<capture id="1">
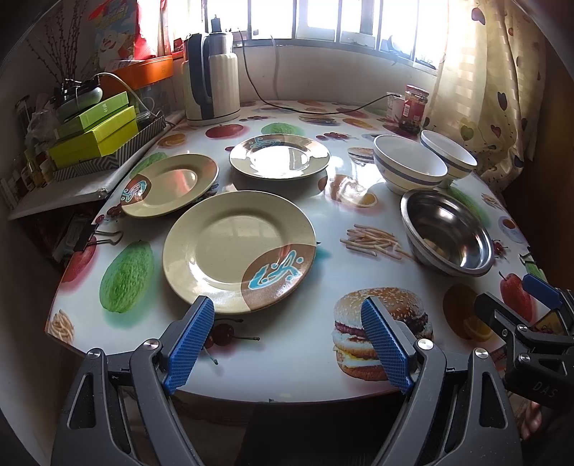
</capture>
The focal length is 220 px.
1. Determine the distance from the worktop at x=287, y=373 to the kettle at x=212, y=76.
54.2 centimeters.
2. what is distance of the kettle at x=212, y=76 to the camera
36.9 centimeters.
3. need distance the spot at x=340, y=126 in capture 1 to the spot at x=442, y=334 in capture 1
45.8 centimeters.
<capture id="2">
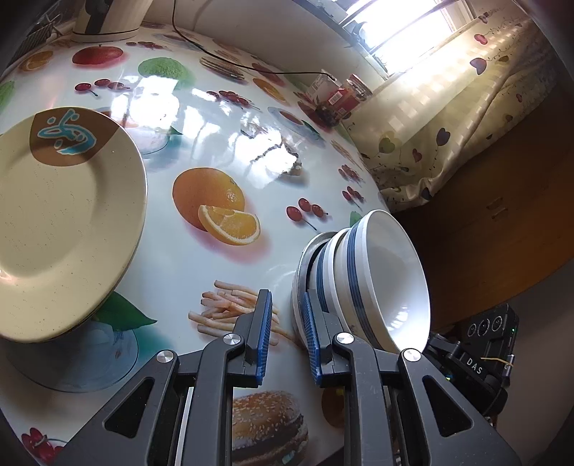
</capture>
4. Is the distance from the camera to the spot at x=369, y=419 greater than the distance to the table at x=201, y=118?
No.
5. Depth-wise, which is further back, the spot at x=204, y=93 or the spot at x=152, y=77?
The spot at x=204, y=93.
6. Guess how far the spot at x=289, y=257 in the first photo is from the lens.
19.7 centimeters.
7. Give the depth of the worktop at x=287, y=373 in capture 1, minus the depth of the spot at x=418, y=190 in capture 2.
-48.9 centimeters.
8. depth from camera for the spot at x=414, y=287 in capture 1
18.3 centimeters.
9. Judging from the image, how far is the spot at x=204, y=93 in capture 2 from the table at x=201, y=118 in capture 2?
6.5 centimeters.
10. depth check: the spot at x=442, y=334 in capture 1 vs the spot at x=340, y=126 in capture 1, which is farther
The spot at x=340, y=126 in capture 1.
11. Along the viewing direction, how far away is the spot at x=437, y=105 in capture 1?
49.8 centimeters.
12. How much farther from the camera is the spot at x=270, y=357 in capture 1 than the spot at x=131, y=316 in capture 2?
4.7 centimeters.
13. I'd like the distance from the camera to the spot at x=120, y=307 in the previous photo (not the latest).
16.2 centimeters.
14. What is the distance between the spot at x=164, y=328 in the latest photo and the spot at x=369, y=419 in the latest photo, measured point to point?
11.6 centimeters.
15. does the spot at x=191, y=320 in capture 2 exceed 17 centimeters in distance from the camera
No.
